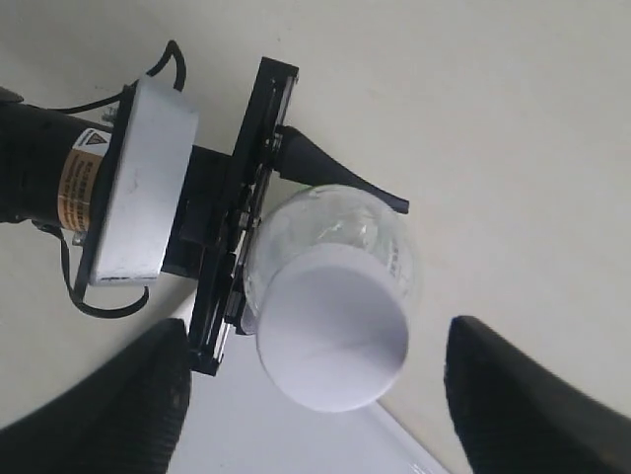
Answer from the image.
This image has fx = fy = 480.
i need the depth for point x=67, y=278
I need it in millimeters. 369mm
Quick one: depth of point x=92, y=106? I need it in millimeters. 373mm
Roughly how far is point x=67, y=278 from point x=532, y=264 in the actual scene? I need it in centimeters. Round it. 34cm
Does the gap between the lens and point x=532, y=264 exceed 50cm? Nope
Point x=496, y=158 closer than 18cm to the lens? Nope
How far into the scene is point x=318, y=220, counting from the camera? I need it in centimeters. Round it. 16cm
